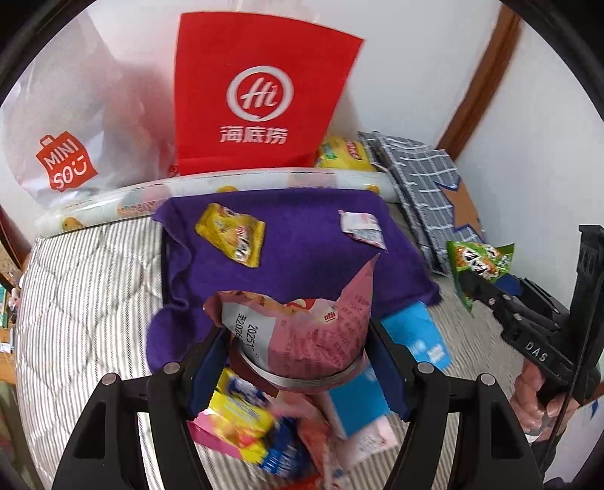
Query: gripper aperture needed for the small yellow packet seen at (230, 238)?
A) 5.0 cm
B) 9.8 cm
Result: A
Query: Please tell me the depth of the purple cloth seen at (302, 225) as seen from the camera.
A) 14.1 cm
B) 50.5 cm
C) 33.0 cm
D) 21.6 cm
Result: C
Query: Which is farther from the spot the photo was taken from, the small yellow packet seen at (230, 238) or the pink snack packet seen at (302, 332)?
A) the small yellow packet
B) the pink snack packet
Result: A
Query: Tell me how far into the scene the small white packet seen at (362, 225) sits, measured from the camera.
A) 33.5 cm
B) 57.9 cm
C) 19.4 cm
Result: A
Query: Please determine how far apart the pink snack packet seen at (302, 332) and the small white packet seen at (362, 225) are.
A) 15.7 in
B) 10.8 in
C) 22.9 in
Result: B
